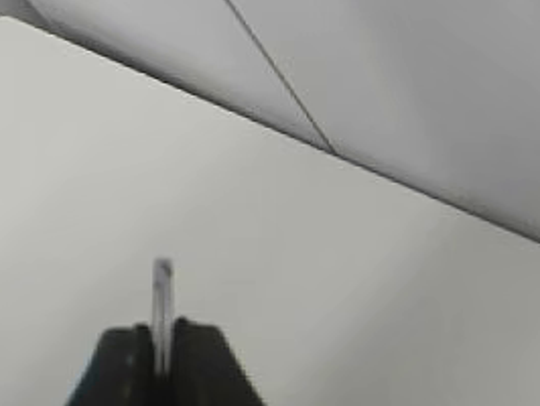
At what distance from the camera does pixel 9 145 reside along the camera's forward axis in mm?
646

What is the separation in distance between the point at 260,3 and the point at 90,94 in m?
0.256

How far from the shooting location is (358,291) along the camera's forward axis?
410 millimetres

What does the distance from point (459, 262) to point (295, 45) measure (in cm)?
10.8

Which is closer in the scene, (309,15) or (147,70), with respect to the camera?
(309,15)

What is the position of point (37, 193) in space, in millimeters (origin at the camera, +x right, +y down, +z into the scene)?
(-140, -5, 590)

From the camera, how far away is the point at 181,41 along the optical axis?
533 millimetres

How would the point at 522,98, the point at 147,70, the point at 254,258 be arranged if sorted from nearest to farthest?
the point at 522,98 → the point at 254,258 → the point at 147,70

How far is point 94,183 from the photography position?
563mm

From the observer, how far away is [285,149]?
1.607 feet

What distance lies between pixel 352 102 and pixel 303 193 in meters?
0.064

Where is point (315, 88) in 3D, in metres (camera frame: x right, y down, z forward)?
(0.020, -0.050, 0.433)

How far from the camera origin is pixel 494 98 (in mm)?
320

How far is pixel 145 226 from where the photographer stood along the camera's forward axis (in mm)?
512

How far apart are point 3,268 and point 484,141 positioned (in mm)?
312

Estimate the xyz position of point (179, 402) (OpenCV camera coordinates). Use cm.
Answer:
(-0.9, 1.9, 9.7)

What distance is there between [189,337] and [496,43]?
20.3cm

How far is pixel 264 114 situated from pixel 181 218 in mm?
73

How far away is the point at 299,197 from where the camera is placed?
46.2 cm

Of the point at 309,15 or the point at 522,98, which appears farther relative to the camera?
the point at 309,15

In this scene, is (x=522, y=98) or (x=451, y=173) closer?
(x=522, y=98)

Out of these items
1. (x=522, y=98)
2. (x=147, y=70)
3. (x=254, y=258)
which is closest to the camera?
(x=522, y=98)

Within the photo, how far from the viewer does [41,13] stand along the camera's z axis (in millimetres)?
799
